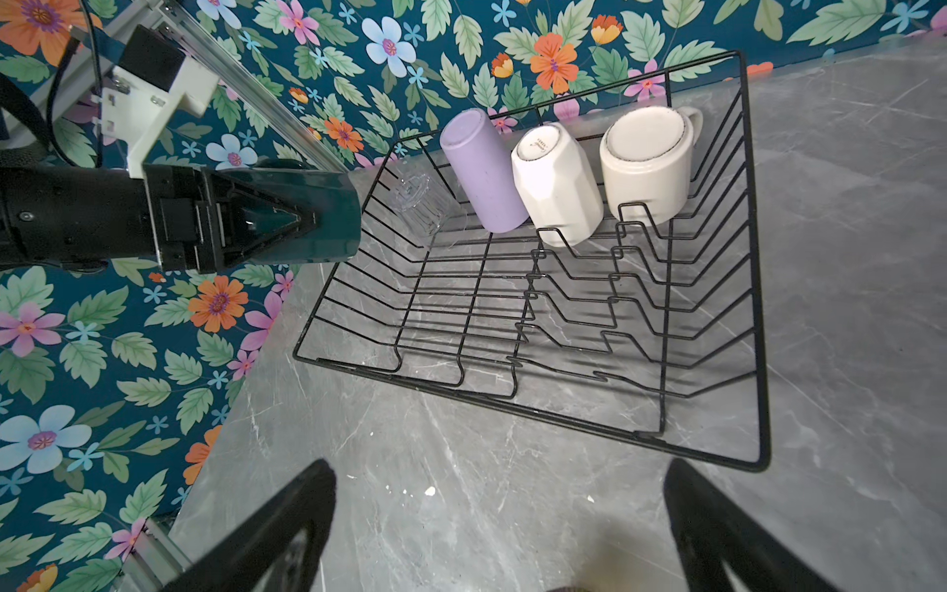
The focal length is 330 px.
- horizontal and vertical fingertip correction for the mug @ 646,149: Right by 140 mm, then up by 58 mm.
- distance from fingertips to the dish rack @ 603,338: 277 mm.
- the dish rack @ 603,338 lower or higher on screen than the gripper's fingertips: Higher.
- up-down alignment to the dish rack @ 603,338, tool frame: Down by 110 mm.
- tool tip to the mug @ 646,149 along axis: 262 mm.
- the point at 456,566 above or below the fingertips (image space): Below.
